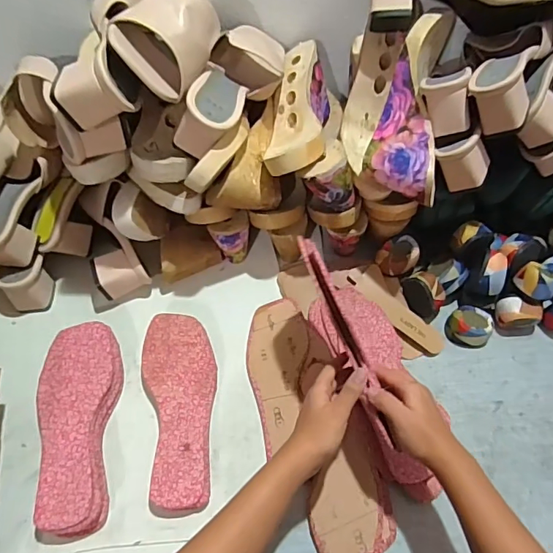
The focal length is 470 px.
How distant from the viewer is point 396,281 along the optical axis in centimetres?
67.5

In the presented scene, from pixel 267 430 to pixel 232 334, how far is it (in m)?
0.143

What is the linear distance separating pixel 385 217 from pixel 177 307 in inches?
12.47

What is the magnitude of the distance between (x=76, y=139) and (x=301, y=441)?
1.250 ft

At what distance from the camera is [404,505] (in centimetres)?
53.4

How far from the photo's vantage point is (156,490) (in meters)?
0.513

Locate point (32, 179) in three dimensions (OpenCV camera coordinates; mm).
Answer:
(-305, -119, 631)

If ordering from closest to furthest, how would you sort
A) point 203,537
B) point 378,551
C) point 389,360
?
point 203,537 < point 378,551 < point 389,360

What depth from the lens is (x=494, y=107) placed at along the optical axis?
521 mm

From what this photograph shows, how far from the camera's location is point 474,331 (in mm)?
626

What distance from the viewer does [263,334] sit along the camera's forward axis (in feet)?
2.091

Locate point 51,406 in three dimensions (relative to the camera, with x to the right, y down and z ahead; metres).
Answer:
(-0.265, 0.156, 0.565)

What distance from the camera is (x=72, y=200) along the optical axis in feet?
2.177

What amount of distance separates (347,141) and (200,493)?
1.547 ft

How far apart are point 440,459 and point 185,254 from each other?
43.1cm

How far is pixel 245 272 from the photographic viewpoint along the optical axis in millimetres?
708

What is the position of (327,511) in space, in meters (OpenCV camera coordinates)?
(0.059, 0.269, 0.509)

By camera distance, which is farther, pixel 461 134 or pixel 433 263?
pixel 433 263

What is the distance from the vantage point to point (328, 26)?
669mm

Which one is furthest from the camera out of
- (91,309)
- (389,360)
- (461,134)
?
(91,309)

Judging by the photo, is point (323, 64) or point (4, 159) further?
point (323, 64)

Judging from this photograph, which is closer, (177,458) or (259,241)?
(177,458)

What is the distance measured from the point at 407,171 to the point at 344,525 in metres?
0.410
